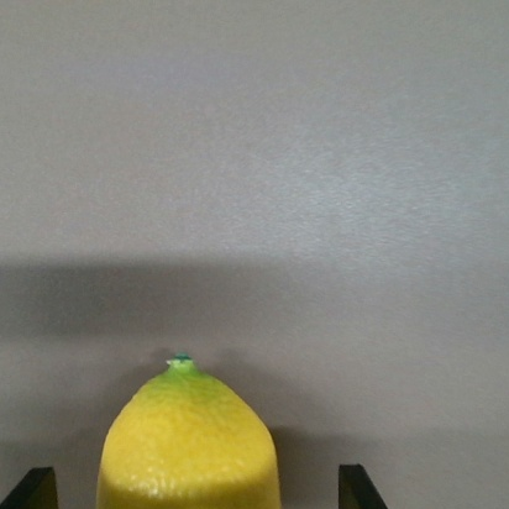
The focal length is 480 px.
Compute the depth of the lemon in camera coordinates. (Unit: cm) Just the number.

12.7

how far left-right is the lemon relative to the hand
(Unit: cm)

0.1 to the left

